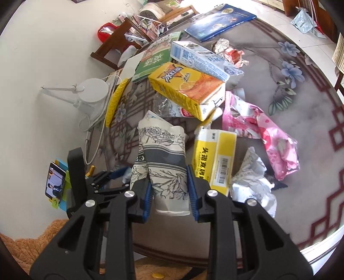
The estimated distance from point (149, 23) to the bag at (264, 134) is 1.816 m.
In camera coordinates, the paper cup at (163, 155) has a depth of 0.106 m.
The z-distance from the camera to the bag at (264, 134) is 0.141 m.
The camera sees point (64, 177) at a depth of 0.314 m.
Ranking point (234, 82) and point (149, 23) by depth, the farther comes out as point (149, 23).
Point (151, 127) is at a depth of 0.116 m.
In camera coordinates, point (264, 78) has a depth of 0.197 m.
